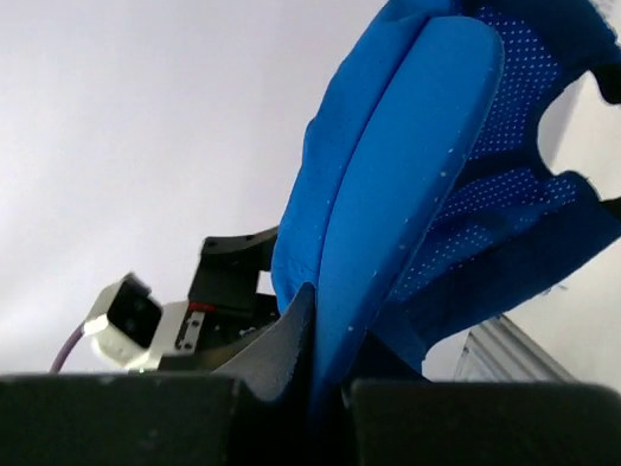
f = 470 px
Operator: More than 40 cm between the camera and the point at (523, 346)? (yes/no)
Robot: yes
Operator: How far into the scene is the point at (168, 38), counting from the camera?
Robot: About 0.64 m.
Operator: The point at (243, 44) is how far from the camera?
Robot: The camera is 0.65 m from the point at (243, 44).
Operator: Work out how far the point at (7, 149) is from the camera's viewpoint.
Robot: Close to 0.66 m.
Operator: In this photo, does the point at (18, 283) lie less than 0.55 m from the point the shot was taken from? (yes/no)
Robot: no
